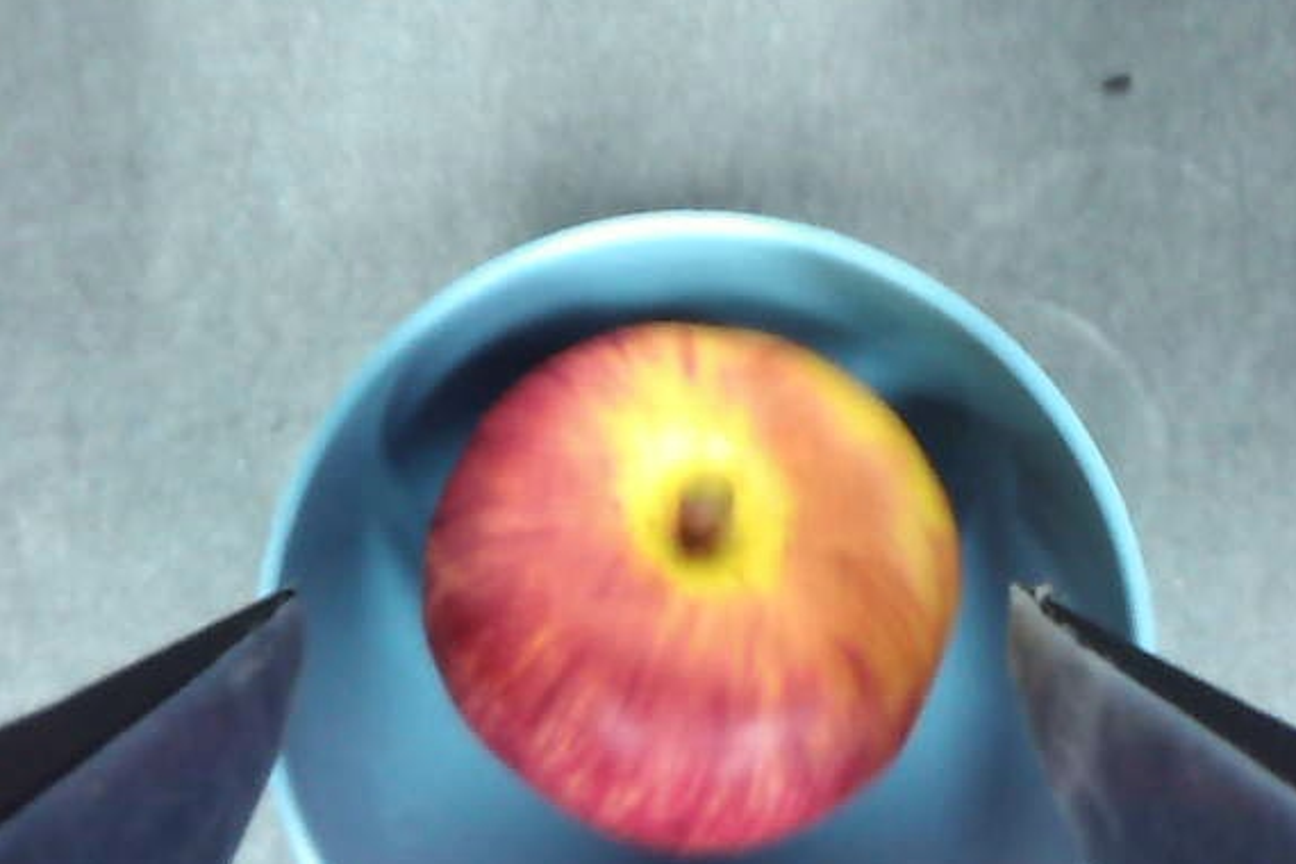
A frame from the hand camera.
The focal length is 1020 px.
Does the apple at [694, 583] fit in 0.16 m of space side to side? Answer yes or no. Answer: yes
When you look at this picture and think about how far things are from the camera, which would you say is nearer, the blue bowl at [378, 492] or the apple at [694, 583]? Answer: the apple
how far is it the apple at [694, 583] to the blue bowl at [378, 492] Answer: 57 mm
